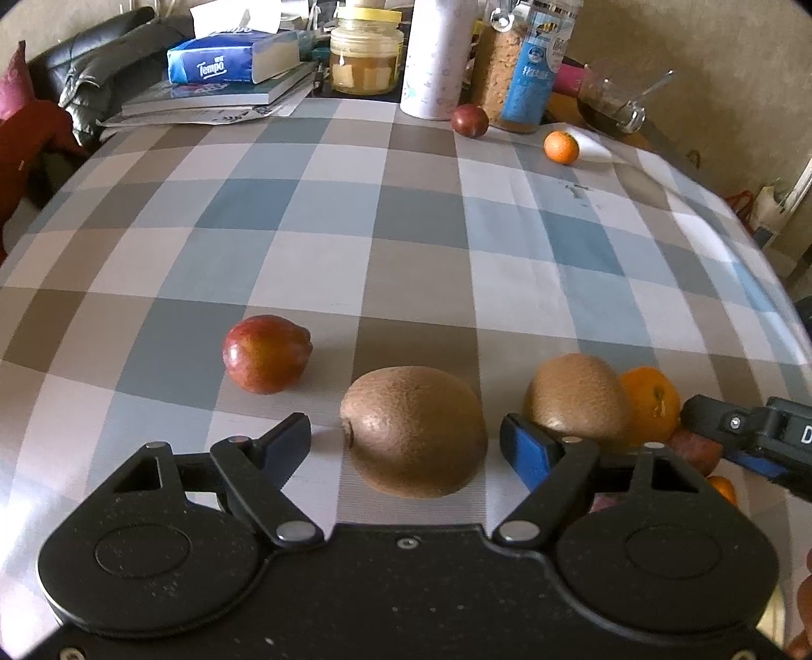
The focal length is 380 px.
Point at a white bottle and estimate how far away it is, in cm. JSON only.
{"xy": [441, 24], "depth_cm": 27.2}
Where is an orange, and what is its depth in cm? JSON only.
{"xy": [562, 150], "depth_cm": 32.6}
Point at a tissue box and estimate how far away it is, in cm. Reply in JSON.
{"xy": [235, 56], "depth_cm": 31.8}
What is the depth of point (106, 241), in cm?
20.9
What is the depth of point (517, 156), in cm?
33.3
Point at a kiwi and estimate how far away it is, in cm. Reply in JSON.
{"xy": [412, 425], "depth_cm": 11.8}
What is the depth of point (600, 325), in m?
0.22
